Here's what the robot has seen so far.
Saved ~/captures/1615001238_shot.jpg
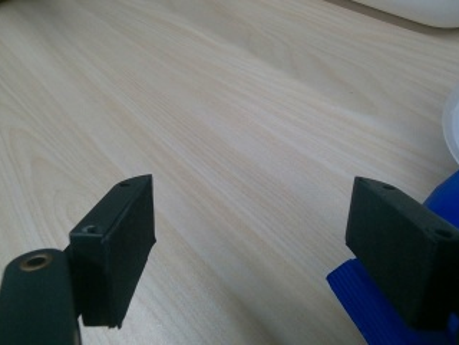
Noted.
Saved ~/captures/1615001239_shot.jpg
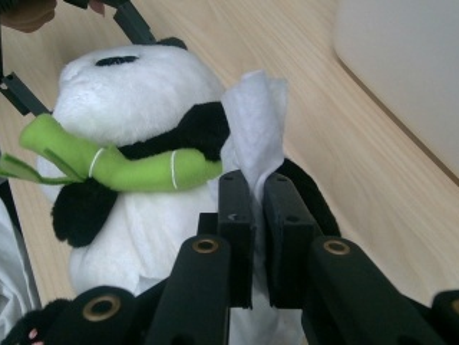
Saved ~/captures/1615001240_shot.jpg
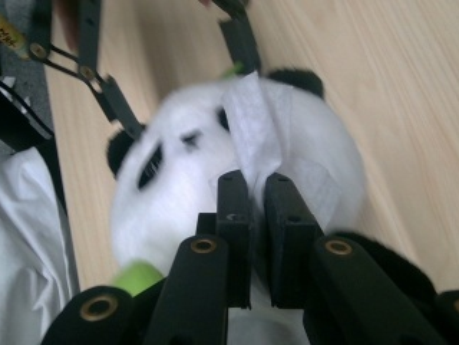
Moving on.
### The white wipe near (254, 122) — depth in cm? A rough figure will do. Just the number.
10

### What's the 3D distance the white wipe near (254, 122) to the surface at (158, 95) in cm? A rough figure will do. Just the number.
18

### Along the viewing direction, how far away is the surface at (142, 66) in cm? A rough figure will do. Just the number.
27

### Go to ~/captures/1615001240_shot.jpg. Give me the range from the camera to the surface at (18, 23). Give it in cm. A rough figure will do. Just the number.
112

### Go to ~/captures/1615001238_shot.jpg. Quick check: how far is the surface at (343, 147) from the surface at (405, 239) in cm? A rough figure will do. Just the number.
11

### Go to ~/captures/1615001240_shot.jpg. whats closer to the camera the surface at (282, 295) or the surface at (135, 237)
surface at (282, 295)

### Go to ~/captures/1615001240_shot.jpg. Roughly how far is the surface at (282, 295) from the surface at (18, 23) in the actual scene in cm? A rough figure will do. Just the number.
144

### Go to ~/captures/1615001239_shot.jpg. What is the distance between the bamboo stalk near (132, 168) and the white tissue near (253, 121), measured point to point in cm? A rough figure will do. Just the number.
7

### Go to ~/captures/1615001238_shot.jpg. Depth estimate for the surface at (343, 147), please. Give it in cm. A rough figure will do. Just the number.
18

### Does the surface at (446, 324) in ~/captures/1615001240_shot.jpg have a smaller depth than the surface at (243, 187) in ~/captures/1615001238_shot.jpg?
yes

